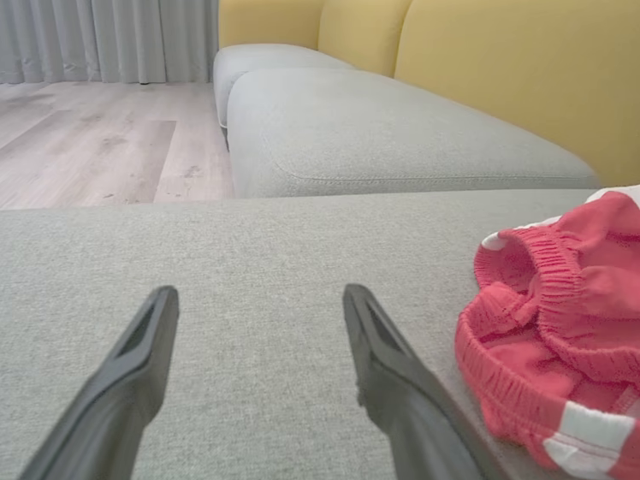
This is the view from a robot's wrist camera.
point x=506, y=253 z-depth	26.0 centimeters
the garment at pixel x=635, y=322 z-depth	21.1 centimeters
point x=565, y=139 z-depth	86.9 centimeters
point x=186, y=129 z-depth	206.0 centimeters
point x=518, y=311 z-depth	22.0 centimeters
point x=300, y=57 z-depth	183.7 centimeters
